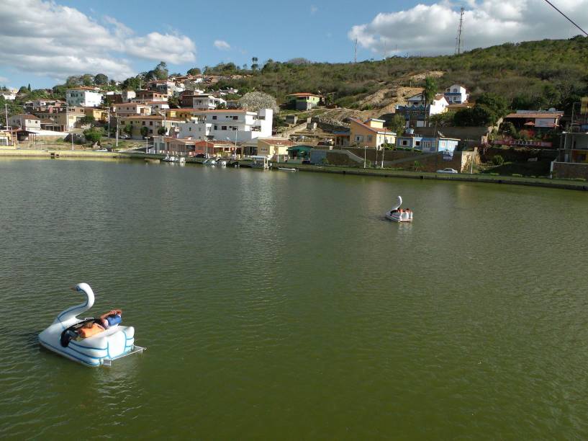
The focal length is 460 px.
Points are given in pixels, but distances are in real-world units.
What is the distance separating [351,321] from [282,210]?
17.4 meters

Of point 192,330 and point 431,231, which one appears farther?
point 431,231

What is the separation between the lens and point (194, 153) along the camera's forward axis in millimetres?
73938

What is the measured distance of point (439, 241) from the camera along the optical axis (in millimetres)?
22234

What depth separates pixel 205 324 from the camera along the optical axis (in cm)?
1160

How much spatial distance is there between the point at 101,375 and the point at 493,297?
11.5 metres

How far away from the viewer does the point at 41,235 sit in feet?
64.2

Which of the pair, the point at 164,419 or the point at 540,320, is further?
the point at 540,320

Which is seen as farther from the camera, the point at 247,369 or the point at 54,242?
the point at 54,242

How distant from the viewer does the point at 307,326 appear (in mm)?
11852

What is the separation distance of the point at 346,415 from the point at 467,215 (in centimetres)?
2408

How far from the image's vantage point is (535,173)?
2024 inches

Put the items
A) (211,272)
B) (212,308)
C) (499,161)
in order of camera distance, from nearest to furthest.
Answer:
(212,308) < (211,272) < (499,161)

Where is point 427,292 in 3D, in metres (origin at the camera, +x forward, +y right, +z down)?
(14.75, 4.28, 2.31)

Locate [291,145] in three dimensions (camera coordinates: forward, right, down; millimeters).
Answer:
(70062, -328, -11428)

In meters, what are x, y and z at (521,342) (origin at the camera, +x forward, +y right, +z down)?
(11.48, 5.66, 3.04)

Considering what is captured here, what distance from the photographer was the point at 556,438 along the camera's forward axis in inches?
316

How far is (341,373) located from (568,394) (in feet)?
14.9

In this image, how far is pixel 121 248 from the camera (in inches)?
716

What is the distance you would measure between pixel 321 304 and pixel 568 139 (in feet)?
160

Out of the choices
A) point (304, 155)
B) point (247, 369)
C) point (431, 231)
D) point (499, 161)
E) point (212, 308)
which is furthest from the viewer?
point (304, 155)

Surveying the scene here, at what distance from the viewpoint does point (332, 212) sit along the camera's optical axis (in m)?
29.1

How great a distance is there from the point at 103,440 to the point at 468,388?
6876mm
